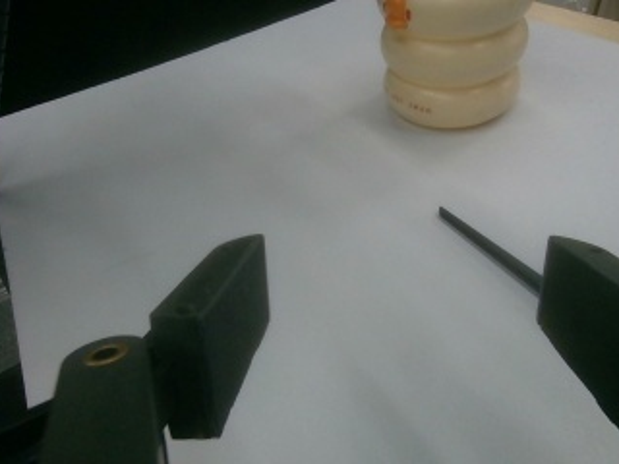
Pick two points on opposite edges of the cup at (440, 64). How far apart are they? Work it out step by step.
Actual span ~ 8.9 cm
Opposite edges: (387, 64), (519, 64)
Span in the image = 519 - 387 = 132 px
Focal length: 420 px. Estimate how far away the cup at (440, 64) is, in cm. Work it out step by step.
Depth = focal length * actual span / span in the image = 420 * 8.9 / 132 = 28.3 cm
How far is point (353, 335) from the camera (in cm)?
20.2
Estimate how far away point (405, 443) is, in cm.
16.7
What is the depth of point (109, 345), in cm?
6.8
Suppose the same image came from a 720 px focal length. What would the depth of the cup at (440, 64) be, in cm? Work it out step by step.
Depth = focal length * actual span / span in the image = 720 * 8.9 / 132 = 48.5 cm
